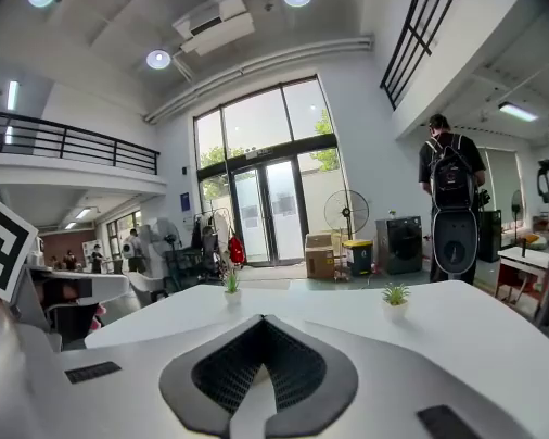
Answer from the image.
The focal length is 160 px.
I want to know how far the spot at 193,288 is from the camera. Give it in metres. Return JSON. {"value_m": 0.74}
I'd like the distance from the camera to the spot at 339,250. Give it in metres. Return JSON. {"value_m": 2.77}
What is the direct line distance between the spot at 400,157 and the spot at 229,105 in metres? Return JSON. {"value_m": 4.09}
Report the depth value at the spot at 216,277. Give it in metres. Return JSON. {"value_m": 3.11}
